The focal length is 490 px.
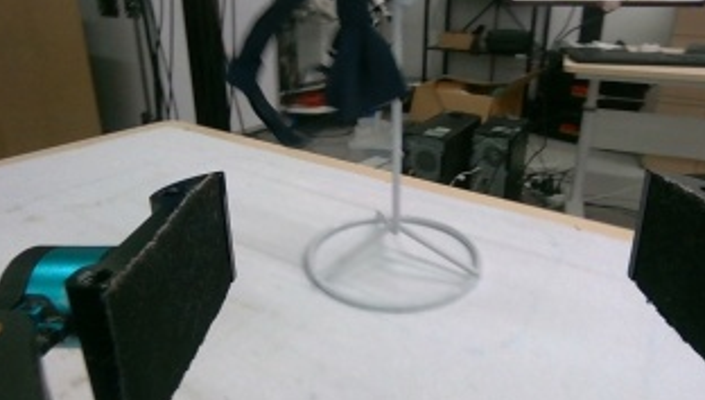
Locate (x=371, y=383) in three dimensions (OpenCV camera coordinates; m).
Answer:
(0.011, 0.100, 0.272)

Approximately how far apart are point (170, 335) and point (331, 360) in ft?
0.735

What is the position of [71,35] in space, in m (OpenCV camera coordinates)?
(-1.047, -0.617, 1.854)

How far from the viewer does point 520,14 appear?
3032 mm

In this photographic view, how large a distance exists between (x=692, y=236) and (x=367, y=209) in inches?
15.56

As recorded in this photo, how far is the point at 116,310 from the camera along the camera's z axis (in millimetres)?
63

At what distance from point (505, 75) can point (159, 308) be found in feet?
10.882

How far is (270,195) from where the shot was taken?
0.509 m

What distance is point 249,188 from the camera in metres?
0.527

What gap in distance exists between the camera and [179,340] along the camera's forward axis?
0.080m

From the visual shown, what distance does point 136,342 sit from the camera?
6.8 centimetres

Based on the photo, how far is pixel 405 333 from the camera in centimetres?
30.9

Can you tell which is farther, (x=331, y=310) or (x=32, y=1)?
(x=32, y=1)

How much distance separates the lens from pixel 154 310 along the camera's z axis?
0.238 feet

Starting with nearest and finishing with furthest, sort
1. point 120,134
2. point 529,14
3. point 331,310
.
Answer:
point 331,310, point 120,134, point 529,14

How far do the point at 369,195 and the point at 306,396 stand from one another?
0.266 meters

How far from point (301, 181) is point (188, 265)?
0.462 m

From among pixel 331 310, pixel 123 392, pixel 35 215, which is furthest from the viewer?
pixel 35 215

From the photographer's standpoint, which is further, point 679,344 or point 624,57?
point 624,57

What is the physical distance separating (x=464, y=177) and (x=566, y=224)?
144.2 cm

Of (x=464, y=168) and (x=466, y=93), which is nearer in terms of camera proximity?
(x=464, y=168)

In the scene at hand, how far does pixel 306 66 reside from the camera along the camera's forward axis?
3204mm

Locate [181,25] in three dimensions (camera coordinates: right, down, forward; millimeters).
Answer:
(-548, -562, 1586)
